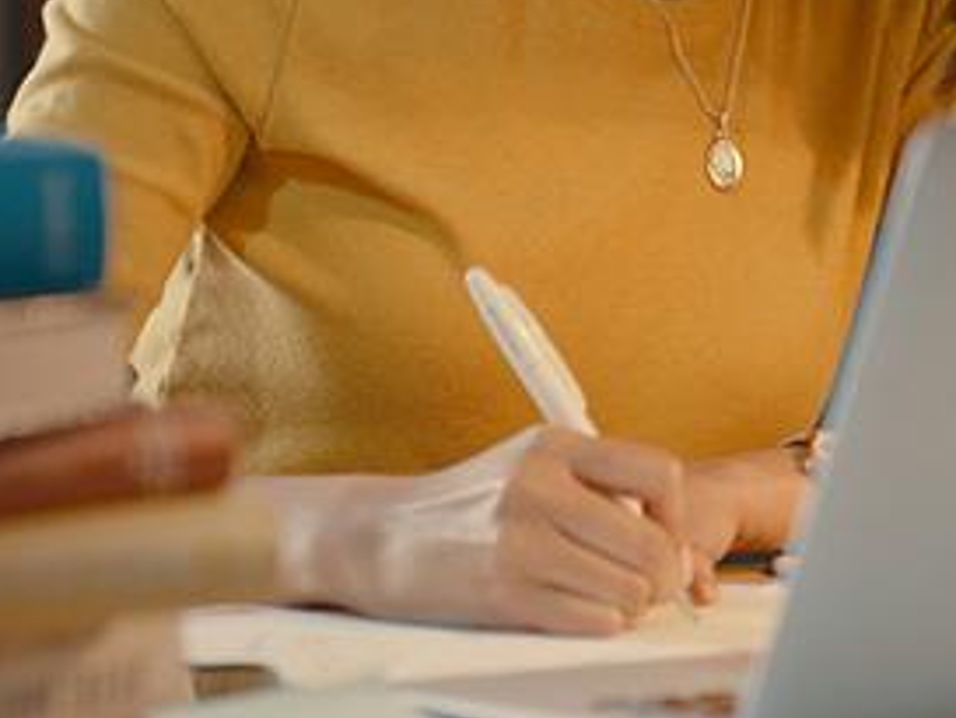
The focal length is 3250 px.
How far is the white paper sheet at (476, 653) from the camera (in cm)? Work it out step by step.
Endpoints: (185, 654), (776, 619)
Physical span ~ 21.8 cm
Span in pixels = sqrt((776 - 185)**2 + (654 - 619)**2) = 592 px
Distance from the camera = focal length * physical span / span in pixels = 3250 * 21.8 / 592 = 119.7 cm
